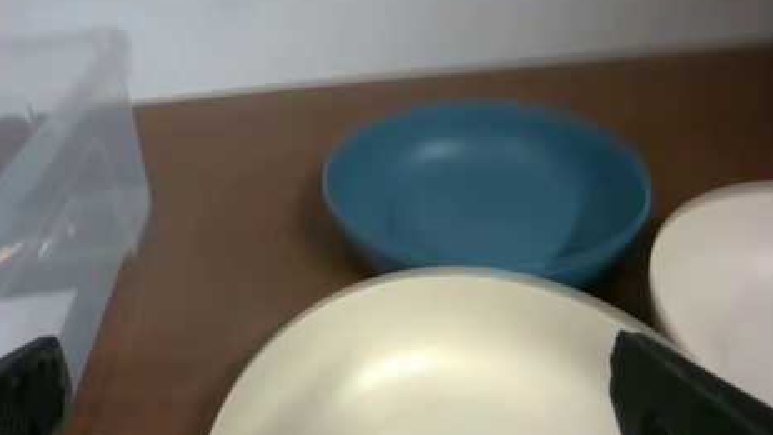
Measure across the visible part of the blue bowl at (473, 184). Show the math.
True size ≈ 19.6 cm
Edges: (323, 176), (650, 202)
Apparent size = √((650 - 323)² + (202 - 176)²) = 328 px
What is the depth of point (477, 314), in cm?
26.8
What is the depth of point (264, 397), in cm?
23.0
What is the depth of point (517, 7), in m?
0.577
